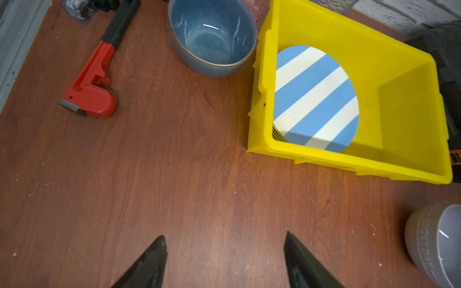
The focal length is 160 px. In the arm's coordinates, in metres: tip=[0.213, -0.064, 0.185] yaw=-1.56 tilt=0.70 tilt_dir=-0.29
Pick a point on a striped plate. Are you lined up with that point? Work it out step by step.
Striped plate: pixel (316, 105)
Where the gripper would land, going straight down: (198, 206)
Offset right in the image ≈ 0.204 m
Offset up in the image ≈ 0.162 m
Image right, in the arm's axes = (cos(yaw), sin(yaw)) = (cos(-1.56), sin(-1.56)) = (0.011, -1.000)
Image up, in the arm's axes = (-sin(yaw), cos(yaw)) = (1.000, 0.011)
Move = offset right × image right + offset up × image up = 0.204 × (0.011, -1.000) + 0.162 × (1.000, 0.011) = (0.164, -0.202) m
Goal = tip + move = (0.213, -0.064) + (0.164, -0.202) = (0.377, -0.266) m
Distance to move = √(0.164² + (-0.202)²) = 0.260 m
Lined up (within 0.02 m)? 0.260 ≥ 0.02, so no
